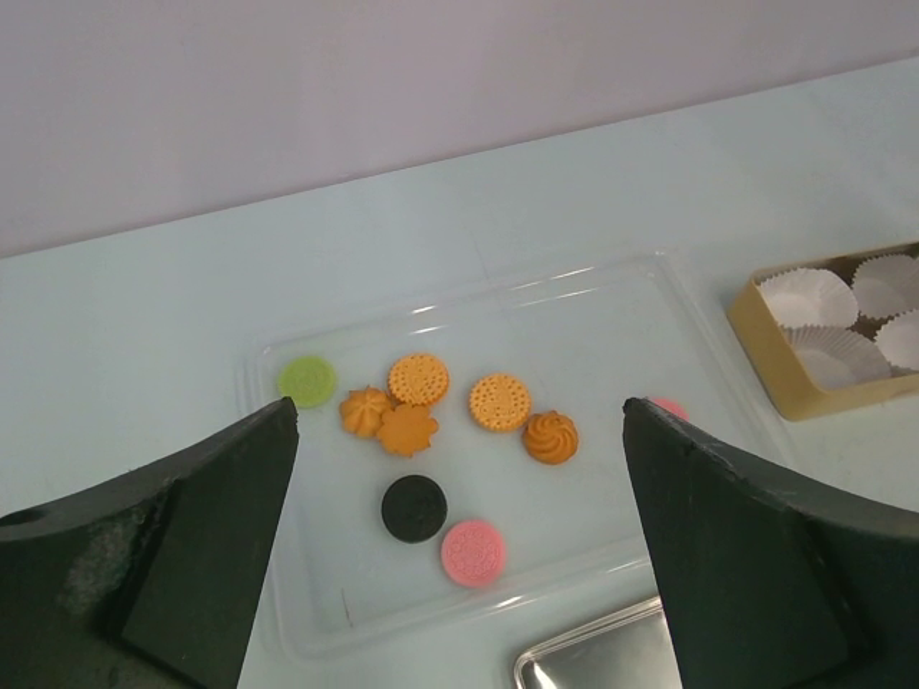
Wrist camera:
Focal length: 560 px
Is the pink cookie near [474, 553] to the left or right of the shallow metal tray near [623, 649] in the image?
Left
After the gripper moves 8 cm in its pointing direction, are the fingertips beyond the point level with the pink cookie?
Yes
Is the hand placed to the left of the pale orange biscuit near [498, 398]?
Yes
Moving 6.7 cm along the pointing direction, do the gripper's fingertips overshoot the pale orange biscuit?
No
